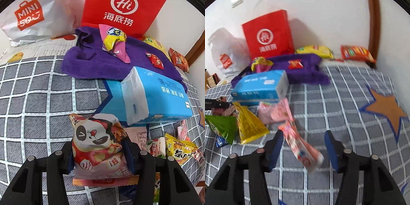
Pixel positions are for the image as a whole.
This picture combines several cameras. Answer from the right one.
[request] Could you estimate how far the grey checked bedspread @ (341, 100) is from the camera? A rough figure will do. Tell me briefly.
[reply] The grey checked bedspread @ (341, 100) sits about 23 cm away.
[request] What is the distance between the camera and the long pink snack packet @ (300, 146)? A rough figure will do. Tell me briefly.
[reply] 14 cm or so.
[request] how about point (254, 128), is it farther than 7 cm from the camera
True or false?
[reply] true
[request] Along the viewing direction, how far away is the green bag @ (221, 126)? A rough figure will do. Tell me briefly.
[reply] Somewhere near 14 cm.
